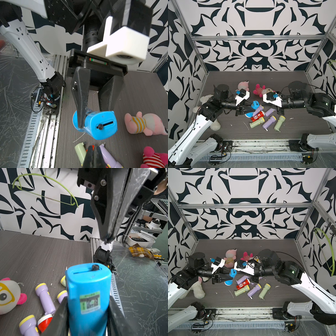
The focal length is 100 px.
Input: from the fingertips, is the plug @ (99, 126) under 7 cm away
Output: yes
